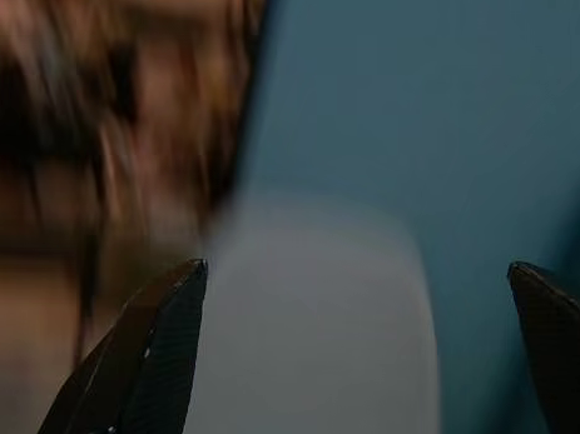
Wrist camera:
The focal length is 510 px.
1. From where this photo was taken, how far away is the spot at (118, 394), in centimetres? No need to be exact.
about 7 centimetres
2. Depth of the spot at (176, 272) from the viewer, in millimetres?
about 105 millimetres
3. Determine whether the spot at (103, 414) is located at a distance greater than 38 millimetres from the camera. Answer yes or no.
yes
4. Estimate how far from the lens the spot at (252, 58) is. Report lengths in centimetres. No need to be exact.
about 61 centimetres
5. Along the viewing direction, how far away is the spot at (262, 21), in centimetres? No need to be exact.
about 59 centimetres
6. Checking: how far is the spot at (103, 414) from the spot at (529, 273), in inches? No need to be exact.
about 3 inches
